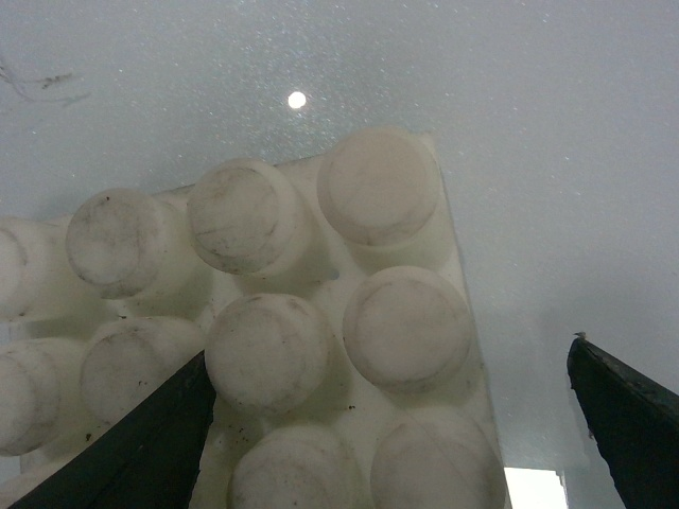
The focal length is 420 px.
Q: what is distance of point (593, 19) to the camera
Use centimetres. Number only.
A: 11.0
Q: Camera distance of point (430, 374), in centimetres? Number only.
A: 8.1
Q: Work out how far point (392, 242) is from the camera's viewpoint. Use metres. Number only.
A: 0.087
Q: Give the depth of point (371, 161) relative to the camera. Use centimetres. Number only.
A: 8.6
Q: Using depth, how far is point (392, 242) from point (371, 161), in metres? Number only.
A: 0.017
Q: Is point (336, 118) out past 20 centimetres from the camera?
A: nope
